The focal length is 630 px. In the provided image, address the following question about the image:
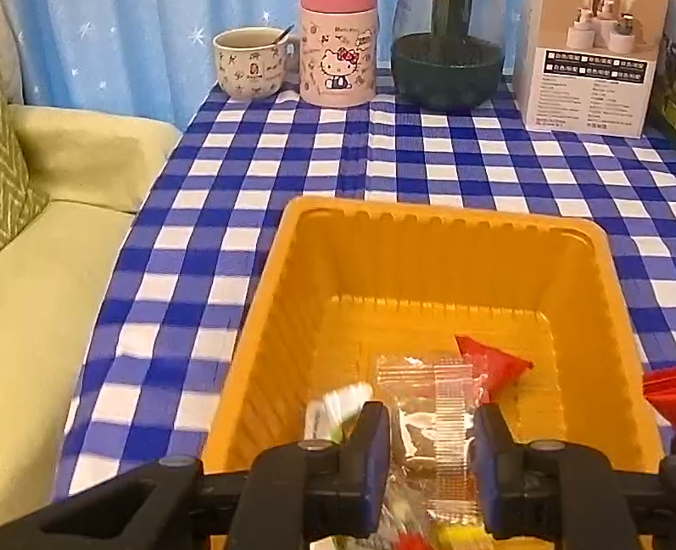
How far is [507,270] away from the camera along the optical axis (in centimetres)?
42.4

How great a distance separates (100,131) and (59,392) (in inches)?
19.50

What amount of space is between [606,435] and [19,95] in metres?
1.289

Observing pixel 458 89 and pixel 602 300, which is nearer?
pixel 602 300

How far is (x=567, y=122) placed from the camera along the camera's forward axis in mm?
635

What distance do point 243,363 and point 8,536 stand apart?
0.252 meters

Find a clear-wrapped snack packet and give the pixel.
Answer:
(430, 405)

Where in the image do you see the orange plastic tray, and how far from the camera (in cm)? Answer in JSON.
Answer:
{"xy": [607, 286], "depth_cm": 36.1}

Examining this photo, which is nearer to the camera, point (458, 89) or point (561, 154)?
point (561, 154)

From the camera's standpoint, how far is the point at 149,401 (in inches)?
15.11

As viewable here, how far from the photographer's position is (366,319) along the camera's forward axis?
43.3 cm

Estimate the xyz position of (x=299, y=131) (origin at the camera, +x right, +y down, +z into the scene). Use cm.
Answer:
(-4.1, -14.7, 64.1)

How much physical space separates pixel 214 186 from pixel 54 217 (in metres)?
0.708

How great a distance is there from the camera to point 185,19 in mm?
1030

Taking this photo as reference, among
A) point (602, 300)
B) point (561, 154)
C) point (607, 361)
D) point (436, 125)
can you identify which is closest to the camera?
point (607, 361)

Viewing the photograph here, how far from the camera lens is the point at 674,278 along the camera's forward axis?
1.488 ft

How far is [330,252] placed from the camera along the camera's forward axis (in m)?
0.435

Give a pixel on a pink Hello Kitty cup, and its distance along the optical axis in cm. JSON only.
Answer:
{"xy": [337, 41], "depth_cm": 64.8}

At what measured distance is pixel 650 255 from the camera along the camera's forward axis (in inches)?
18.69

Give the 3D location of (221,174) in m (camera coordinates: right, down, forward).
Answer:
(-0.110, -0.093, 0.582)
